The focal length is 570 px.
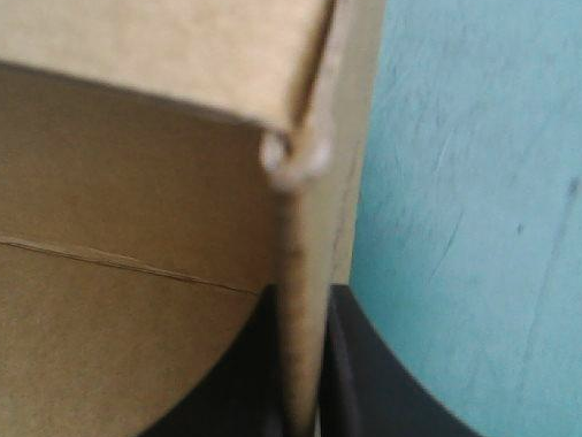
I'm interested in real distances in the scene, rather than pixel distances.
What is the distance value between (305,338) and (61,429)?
16.6 centimetres

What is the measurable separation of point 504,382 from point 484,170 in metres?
0.114

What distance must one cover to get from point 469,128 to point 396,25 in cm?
7.6

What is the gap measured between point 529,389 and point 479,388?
0.026m

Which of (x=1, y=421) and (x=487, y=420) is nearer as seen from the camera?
(x=1, y=421)

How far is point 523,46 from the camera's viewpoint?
1.058ft

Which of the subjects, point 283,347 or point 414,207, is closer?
point 283,347

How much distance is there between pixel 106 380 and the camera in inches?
8.97

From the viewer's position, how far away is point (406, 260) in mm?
320

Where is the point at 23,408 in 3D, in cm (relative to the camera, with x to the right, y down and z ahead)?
(-10.0, 7.1, 22.3)

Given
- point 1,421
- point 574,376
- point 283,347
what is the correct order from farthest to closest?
point 574,376, point 1,421, point 283,347

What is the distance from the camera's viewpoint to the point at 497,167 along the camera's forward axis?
317 millimetres

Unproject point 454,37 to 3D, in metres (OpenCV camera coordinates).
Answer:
(0.097, -0.107, 0.328)

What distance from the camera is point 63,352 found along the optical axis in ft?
0.765

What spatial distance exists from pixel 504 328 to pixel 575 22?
179 mm

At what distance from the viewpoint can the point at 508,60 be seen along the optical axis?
323 millimetres

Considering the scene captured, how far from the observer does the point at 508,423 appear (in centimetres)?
30.8

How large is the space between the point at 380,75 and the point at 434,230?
0.096 m

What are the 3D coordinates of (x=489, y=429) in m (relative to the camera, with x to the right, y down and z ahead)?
(0.105, 0.111, 0.310)

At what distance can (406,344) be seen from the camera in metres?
0.317

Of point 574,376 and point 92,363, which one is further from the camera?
point 574,376

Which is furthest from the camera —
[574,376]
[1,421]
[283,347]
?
[574,376]

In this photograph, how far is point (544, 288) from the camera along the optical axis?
30.9 cm
